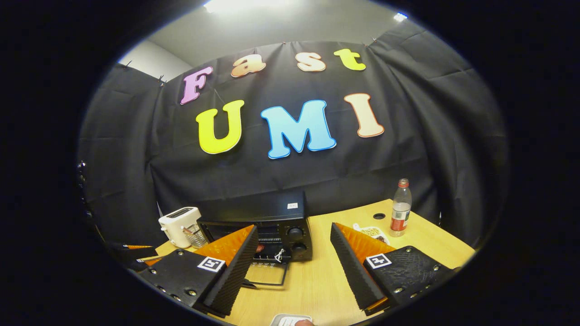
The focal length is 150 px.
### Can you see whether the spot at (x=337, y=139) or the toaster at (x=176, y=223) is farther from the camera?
The spot at (x=337, y=139) is the more distant one.

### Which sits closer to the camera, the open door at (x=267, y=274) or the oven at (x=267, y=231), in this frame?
The open door, by the look of it.

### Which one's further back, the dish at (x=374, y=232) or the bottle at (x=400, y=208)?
It would be the dish.

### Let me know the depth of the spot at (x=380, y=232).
The depth is 363 mm.

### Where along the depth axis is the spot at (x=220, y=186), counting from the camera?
Roughly 697 mm from the viewpoint.

